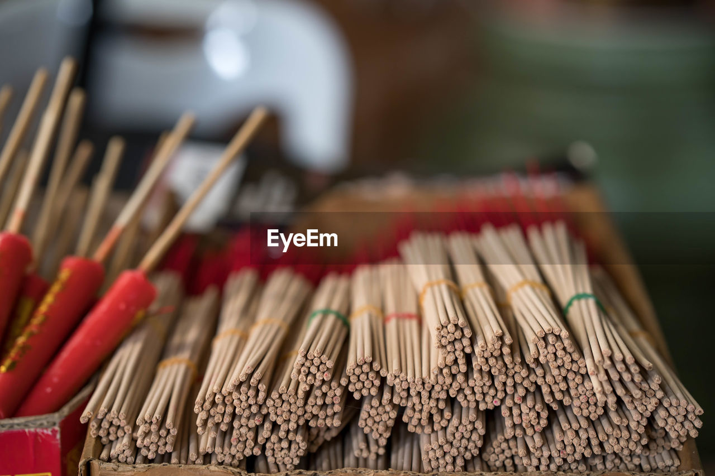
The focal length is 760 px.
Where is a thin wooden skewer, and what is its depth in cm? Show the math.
Pixel: (42, 142)
Endpoints: (12, 232), (71, 58)
Apparent size = sqrt((71 - 12)**2 + (232 - 58)**2) = 184 px
True size ~ 7.5 cm
Depth = focal length * true size / apparent size = 760 * 7.5 / 184 = 31.0 cm
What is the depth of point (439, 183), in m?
0.411
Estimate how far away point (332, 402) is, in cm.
26.1
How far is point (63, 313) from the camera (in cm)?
28.6
